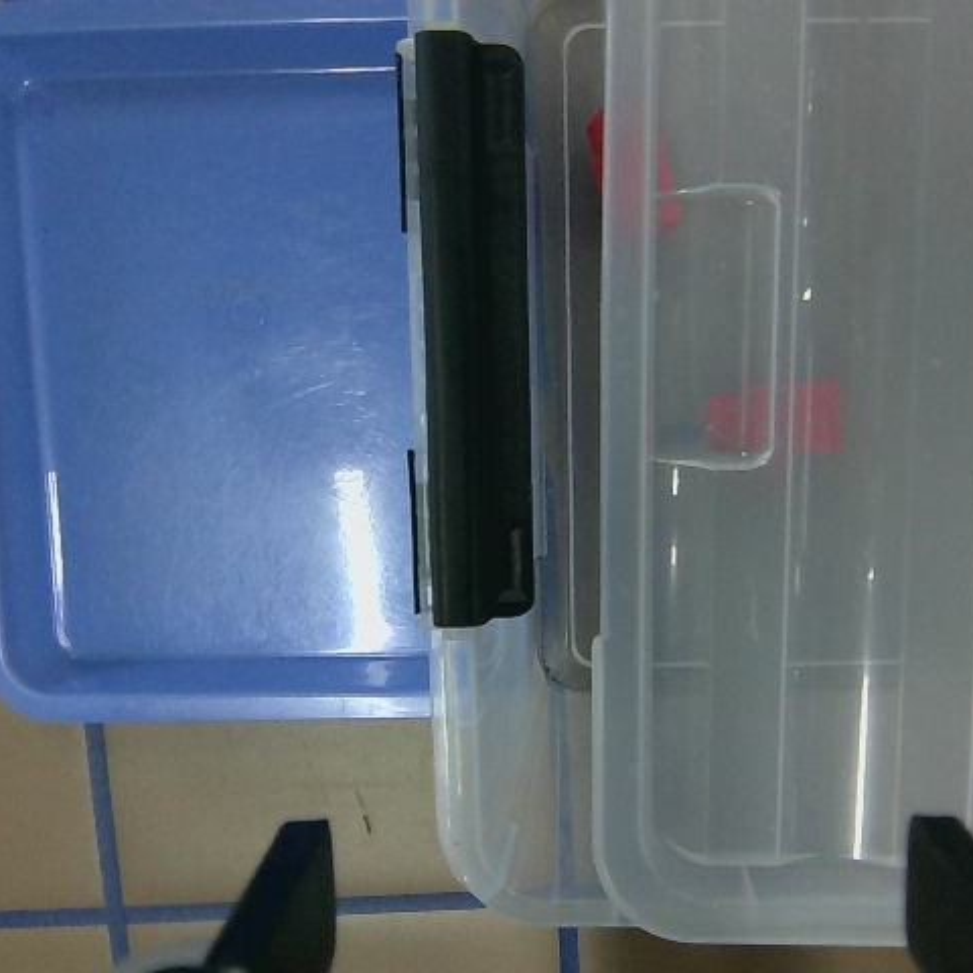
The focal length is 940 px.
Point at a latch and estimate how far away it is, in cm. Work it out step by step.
Pixel: (475, 325)
Edges: (424, 329), (527, 327)
Apparent span = √((527 - 424)² + (329 - 327)²) = 103 px
Real span ≈ 3.2 cm
Depth = focal length · real span / apparent span = 940 · 3.2 / 103 = 29.2 cm
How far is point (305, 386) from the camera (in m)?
0.46
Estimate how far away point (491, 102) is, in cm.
28.4
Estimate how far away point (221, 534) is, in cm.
47.0
